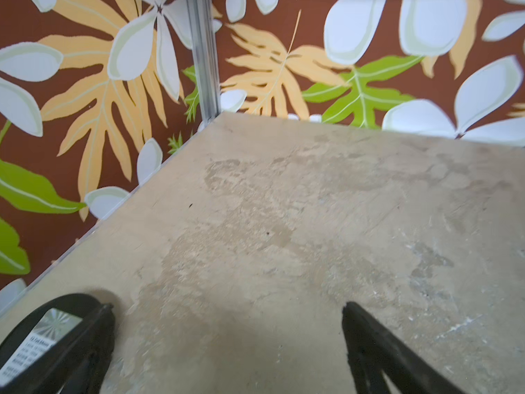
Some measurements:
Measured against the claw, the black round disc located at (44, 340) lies left.
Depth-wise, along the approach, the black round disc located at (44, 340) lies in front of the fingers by 2 inches.
